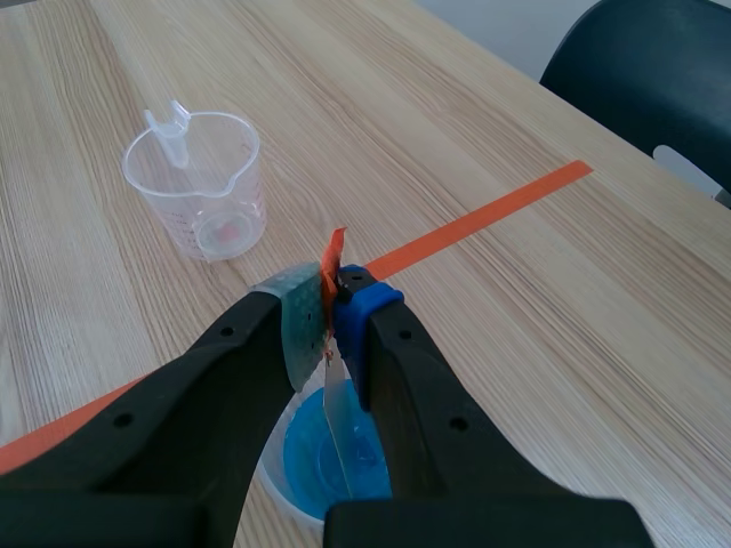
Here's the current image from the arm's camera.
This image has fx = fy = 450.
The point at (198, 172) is 42 millimeters above the table.
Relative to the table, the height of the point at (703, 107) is 19 millimeters.
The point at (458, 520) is 241 millimeters above the table.
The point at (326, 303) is 184 millimeters above the table.
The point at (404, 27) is 0 millimeters above the table.
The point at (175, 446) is 220 millimeters above the table.
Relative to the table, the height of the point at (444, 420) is 225 millimeters.
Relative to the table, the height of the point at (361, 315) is 204 millimeters.
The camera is 291 millimeters above the table.
